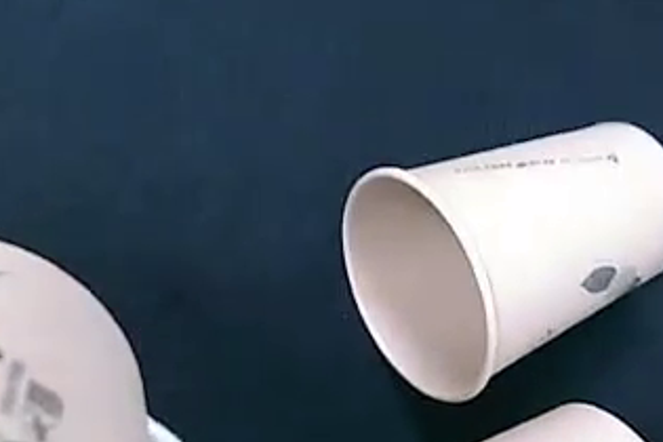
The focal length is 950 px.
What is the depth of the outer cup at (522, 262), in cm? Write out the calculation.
Physical size ≈ 5.9 cm
Edges: (500, 150), (539, 344)
Apparent size = √((539 - 500)² + (344 - 150)²) = 198 px
Depth = focal length × physical size / apparent size = 950 × 5.9 / 198 = 28.3 cm
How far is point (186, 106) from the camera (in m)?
0.334
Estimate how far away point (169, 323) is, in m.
0.326
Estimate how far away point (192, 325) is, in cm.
32.7
